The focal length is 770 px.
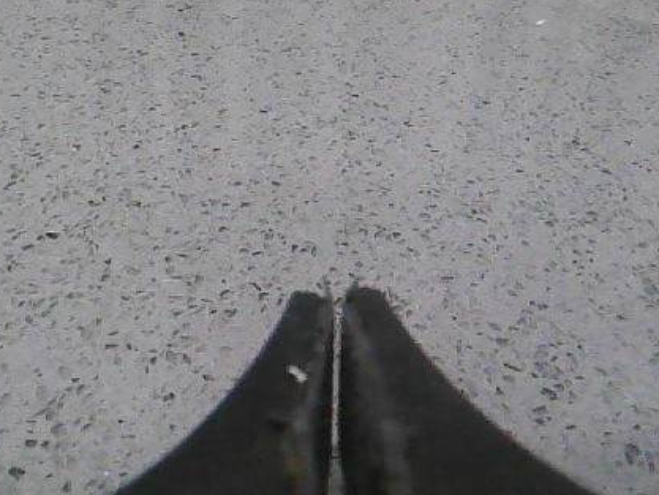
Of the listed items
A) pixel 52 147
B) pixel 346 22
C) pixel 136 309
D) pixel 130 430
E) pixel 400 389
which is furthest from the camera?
pixel 346 22

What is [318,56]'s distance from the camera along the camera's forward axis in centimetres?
28.6

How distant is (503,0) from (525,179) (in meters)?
0.141

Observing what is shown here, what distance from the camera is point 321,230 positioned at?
0.683 ft

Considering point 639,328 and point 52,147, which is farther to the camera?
point 52,147

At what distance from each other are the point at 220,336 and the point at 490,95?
5.62 inches

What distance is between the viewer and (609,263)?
204 mm

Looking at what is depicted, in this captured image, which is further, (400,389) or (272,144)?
(272,144)

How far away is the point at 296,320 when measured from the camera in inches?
4.39

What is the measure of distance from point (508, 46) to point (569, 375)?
0.167 m

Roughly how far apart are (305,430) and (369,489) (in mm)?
12

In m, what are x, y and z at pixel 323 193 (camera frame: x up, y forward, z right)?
(0.015, 0.220, -0.002)

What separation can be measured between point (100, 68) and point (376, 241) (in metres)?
0.129

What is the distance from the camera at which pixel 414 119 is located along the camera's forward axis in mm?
255

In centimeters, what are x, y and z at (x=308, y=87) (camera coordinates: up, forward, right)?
(5.6, 26.7, -0.7)

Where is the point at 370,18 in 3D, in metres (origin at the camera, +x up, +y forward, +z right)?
(0.095, 0.316, 0.017)

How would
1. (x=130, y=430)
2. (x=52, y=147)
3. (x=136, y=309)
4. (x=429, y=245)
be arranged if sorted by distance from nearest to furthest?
(x=130, y=430)
(x=136, y=309)
(x=429, y=245)
(x=52, y=147)

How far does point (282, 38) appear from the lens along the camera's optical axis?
0.974ft

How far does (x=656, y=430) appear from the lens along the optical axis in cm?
16.5

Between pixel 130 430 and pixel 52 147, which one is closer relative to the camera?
pixel 130 430

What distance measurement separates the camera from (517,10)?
1.081 ft

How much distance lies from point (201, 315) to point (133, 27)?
161 millimetres

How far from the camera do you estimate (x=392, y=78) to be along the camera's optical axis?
0.907ft
